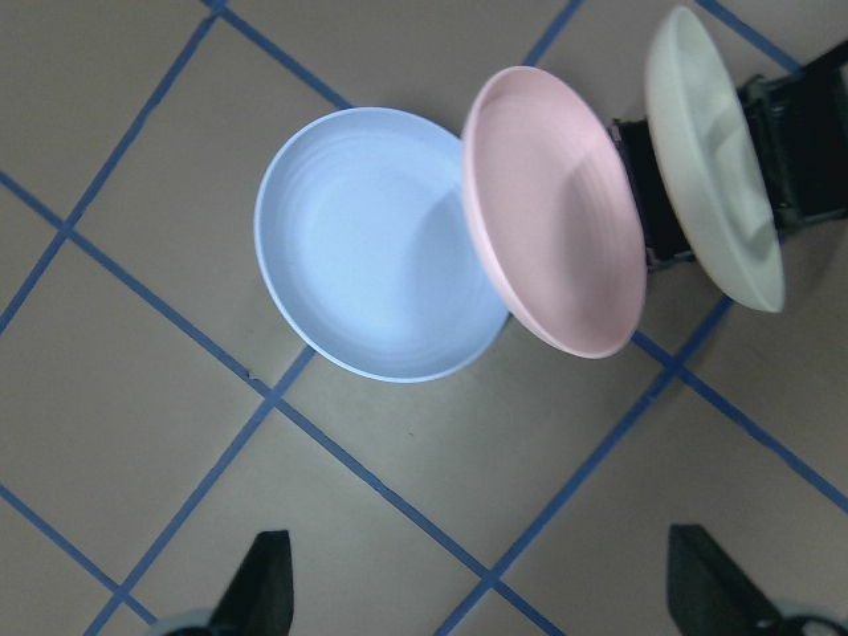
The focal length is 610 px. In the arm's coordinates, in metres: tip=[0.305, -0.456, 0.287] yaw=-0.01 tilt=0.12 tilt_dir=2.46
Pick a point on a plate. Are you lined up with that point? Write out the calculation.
Plate: at (372, 270)
Where the gripper would land: (484, 381)
Error right in the image ≈ -0.080 m
Error up in the image ≈ 0.083 m
Image right, in the arm's axes = (cos(yaw), sin(yaw)) = (cos(-0.01), sin(-0.01)) = (1.000, -0.010)
Image up, in the arm's axes = (-sin(yaw), cos(yaw)) = (0.010, 1.000)
Move = error right × image right + error up × image up = -0.080 × (1.000, -0.010) + 0.083 × (0.010, 1.000) = (-0.079, 0.084) m
Goal = tip + move = (0.305, -0.456) + (-0.079, 0.084) = (0.226, -0.372) m
Distance to move = √((-0.079)² + 0.084²) = 0.115 m
Lined up (within 0.02 m)? 0.115 ≥ 0.02, so no
